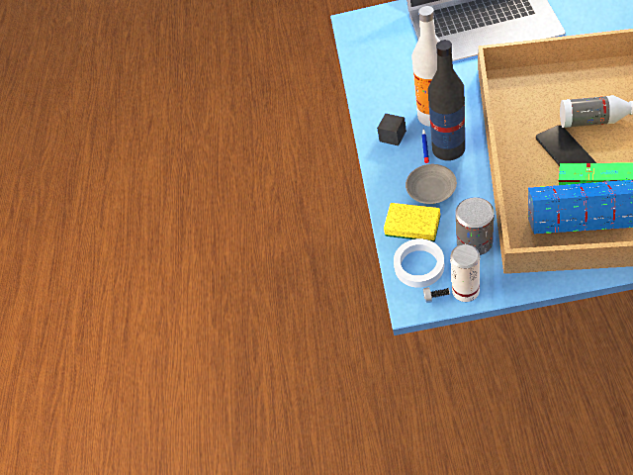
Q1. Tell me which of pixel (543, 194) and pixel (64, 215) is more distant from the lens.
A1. pixel (64, 215)

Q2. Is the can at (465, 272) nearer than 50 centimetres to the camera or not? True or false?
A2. false

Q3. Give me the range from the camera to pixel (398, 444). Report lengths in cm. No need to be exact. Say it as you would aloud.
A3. one hundred eighty-three centimetres

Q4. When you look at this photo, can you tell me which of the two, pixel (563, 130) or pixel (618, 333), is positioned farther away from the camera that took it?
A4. pixel (618, 333)

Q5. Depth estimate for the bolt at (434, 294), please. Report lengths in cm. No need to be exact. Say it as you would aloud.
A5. one hundred twenty-eight centimetres

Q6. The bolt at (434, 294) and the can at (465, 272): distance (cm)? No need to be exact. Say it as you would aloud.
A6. eleven centimetres

